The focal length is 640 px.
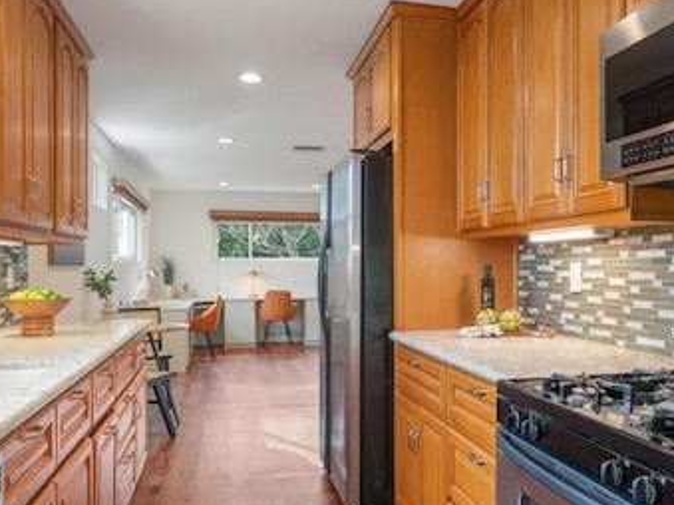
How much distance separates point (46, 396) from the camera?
5.24 feet

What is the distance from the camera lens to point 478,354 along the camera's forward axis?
2103 mm

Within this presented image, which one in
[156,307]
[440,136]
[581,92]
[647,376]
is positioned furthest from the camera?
[156,307]

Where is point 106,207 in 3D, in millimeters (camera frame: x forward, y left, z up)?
(6039, 2061, 390)

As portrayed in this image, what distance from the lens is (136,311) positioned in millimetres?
6088

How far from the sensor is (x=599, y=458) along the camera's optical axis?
1.18m

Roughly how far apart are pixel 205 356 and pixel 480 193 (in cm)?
635

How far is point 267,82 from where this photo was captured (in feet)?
14.0

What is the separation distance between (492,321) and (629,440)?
1.52m

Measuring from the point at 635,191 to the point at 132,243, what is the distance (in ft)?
23.2

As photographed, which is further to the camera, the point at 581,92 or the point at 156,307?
the point at 156,307

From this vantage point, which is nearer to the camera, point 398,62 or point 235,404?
point 398,62

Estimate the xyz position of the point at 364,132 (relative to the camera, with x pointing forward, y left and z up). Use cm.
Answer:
(361, -17, 66)

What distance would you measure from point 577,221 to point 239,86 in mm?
2903

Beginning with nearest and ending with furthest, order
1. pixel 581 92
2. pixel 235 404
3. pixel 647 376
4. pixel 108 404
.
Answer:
pixel 647 376 < pixel 581 92 < pixel 108 404 < pixel 235 404

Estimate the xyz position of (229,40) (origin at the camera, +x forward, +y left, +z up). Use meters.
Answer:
(3.48, 0.55, 1.10)

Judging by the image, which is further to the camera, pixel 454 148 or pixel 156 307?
pixel 156 307

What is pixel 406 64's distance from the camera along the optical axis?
9.77 ft

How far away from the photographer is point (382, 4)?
2969 millimetres

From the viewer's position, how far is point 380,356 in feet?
9.56

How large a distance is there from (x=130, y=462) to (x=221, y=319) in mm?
6390

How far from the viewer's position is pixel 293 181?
29.9ft

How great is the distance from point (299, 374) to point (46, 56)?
4.52m
